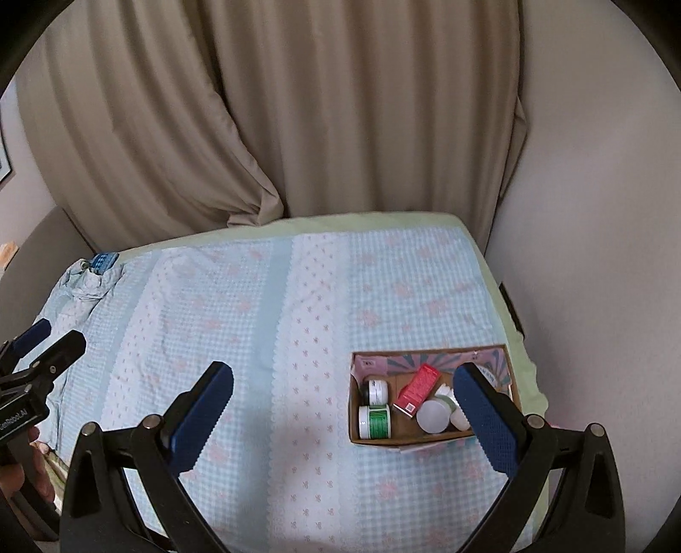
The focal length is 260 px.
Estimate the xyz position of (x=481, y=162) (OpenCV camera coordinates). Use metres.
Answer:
(0.506, -0.458, 0.743)

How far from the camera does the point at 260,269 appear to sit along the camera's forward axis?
77.5cm

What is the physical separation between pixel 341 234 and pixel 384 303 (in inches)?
11.68

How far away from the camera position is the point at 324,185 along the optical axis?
35.47 inches

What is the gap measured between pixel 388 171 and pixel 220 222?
2.413 feet

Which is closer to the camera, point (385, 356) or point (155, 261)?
point (385, 356)

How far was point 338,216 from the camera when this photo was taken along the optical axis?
2.994 feet

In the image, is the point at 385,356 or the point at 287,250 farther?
the point at 287,250

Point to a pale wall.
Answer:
(596,255)

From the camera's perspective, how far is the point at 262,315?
67.0cm

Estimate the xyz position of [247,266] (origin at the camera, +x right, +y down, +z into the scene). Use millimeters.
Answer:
(-296, -78, 791)

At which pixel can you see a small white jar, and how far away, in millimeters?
[377,392], 465 millimeters

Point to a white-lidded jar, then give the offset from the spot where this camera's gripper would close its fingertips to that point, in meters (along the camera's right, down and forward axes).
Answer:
(431, 417), offset (0.169, 0.199, 0.291)

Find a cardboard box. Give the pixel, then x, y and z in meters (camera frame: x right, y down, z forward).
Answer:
(407, 440), at (0.111, 0.246, 0.363)

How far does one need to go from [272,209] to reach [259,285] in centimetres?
31.6

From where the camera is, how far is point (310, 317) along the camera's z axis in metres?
0.654

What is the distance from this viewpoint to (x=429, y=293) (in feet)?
2.152

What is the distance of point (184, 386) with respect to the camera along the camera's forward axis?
548mm

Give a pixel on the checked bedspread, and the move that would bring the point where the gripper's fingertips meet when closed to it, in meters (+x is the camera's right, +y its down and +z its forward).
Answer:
(238, 323), offset (-0.272, 0.053, 0.531)

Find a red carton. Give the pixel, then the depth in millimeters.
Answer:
(419, 388), 434 millimeters

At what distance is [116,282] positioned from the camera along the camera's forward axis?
81.3 cm

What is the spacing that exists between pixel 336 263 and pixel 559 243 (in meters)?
0.665

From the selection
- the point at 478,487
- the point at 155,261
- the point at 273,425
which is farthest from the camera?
the point at 155,261
